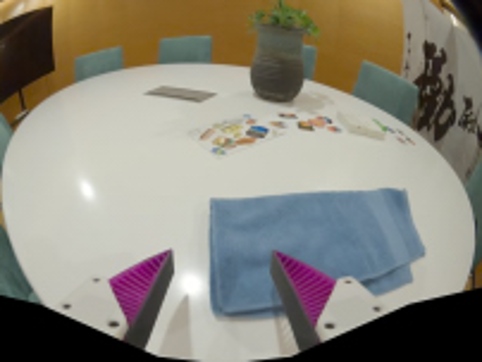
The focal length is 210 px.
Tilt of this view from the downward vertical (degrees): 49°
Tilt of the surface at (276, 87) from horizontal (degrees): 86°
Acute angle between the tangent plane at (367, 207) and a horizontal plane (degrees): 3°
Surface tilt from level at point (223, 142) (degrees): 1°
